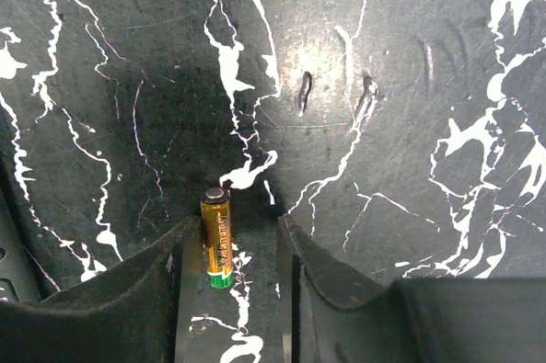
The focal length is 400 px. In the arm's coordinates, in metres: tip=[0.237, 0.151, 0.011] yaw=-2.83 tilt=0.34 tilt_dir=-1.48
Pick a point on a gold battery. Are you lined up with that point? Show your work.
Gold battery: pixel (216, 208)
Where the gripper would land: (235, 222)
Offset right in the image ~ -0.007 m
Offset up in the image ~ 0.008 m
Image right, in the arm's axes = (cos(yaw), sin(yaw)) = (cos(-2.83), sin(-2.83)) = (-0.952, -0.307)
Image up, in the arm's axes = (-sin(yaw), cos(yaw)) = (0.307, -0.952)
Move = offset right * image right + offset up * image up = -0.007 * (-0.952, -0.307) + 0.008 * (0.307, -0.952) = (0.009, -0.005) m
New position = tip + move = (0.237, 0.151) + (0.009, -0.005) = (0.246, 0.146) m
Distance to move = sqrt(0.009**2 + (-0.005)**2) = 0.010 m
Lined up (within 0.02 m)? 0.010 < 0.02, so yes
